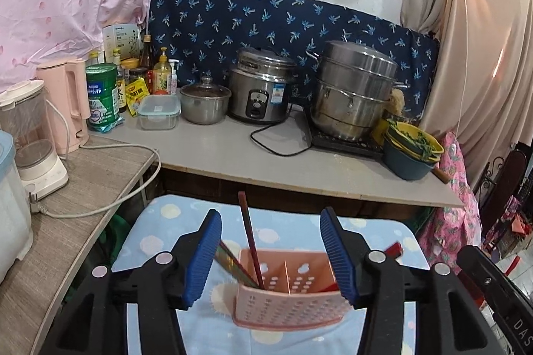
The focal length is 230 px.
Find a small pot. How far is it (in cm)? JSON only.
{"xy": [205, 98], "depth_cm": 74.2}
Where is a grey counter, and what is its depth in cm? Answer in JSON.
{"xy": [307, 171], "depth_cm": 65.6}
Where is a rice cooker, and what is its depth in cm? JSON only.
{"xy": [261, 92], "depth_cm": 78.6}
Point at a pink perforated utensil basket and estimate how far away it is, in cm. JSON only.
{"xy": [288, 299], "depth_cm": 22.9}
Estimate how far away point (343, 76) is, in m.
0.681
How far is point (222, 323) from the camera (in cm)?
28.5
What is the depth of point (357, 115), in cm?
72.0
